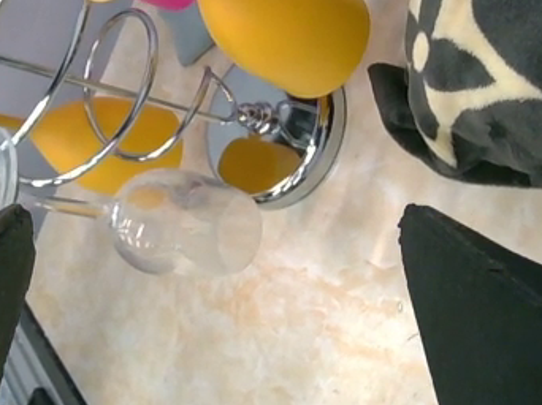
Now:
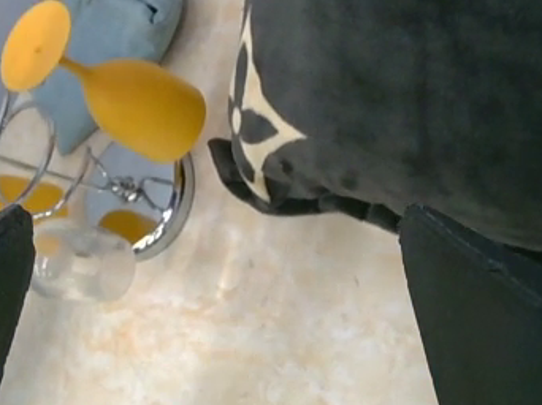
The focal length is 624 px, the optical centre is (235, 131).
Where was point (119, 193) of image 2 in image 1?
[248, 124]
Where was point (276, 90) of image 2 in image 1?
[502, 15]
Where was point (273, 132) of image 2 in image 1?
[485, 80]
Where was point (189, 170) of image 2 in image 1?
[340, 101]
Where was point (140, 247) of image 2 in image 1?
[272, 194]
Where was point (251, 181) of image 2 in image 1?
[431, 137]
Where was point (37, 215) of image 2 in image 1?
[136, 162]
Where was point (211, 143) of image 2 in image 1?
[373, 70]
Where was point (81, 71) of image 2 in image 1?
out of view
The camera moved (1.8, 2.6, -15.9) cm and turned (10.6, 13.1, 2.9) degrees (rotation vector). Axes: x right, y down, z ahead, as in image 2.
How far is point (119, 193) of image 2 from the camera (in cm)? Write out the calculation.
Match in image 1: (248, 124)
Lens distortion: small
Corrected for the turn = (248, 124) rotated by (-10.6, -13.1, -2.9) degrees = (105, 245)
Parallax in y = 245 − 193 = 52 px
Pixels from centre = 245 − 131 = 114 px
Depth = (focal length × move down − pixels from centre × move ahead) / parallax = (624 × 2.6 − 114 × (-15.9)) / 52 = (1622.4 − (-1812.6)) / 52 = 3435 / 52 = 66.1 cm
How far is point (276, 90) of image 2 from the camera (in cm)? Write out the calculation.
Match in image 1: (502, 15)
Lens distortion: small
Corrected for the turn = (502, 15) rotated by (-10.6, -13.1, -2.9) degrees = (340, 127)
Parallax in x = 340 − 276 = 64 px
Pixels from centre = 340 − 235 = 105 px
Depth = (focal length × move right − pixels from centre × move ahead) / parallax = (624 × 1.8 − 105 × (-15.9)) / 64 = (1123.2 − (-1669.5)) / 64 = 2792.7 / 64 = 43.6 cm
